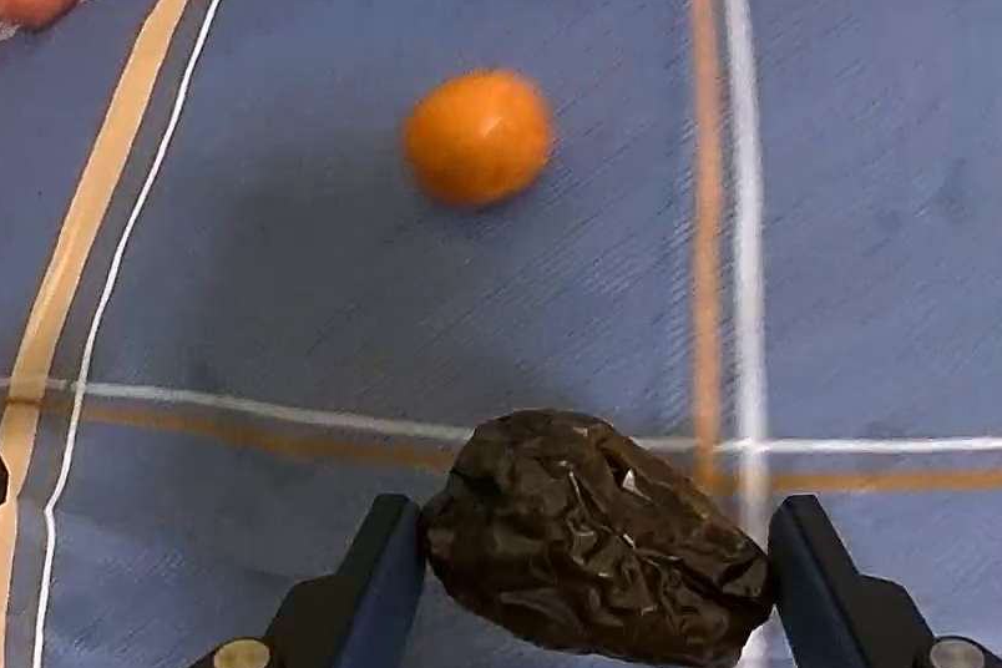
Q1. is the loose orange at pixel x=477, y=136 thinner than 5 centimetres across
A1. yes

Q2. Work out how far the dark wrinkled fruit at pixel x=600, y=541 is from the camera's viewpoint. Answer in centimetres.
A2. The z-distance from the camera to the dark wrinkled fruit at pixel x=600, y=541 is 10 centimetres.

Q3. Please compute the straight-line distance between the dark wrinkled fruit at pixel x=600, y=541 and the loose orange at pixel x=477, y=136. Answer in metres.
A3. The distance of the dark wrinkled fruit at pixel x=600, y=541 from the loose orange at pixel x=477, y=136 is about 0.10 metres.

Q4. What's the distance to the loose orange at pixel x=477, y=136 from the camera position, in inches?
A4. From the viewpoint of this photo, the loose orange at pixel x=477, y=136 is 7 inches away.

